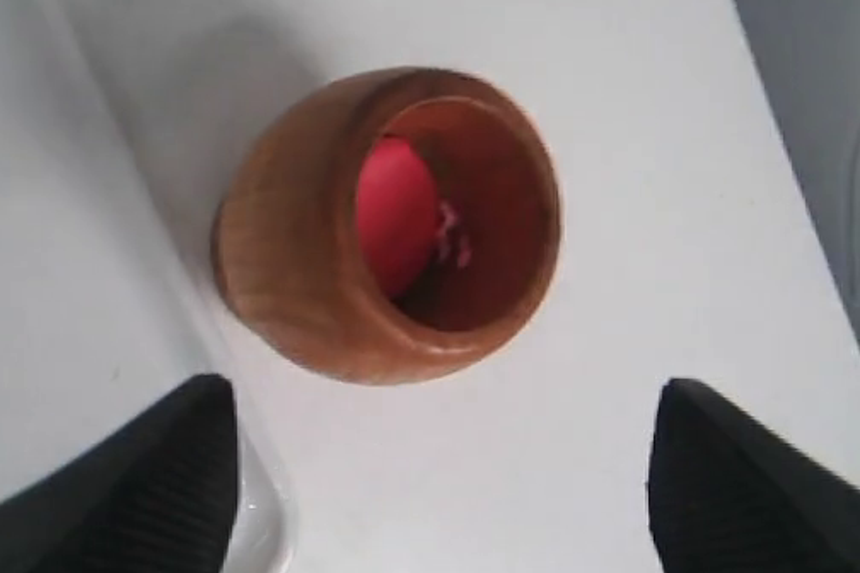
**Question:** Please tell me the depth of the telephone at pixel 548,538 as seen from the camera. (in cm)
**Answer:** I don't see any telephone in this image.

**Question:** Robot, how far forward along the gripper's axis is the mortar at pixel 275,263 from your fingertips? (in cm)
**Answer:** 13.6 cm along the approach axis.

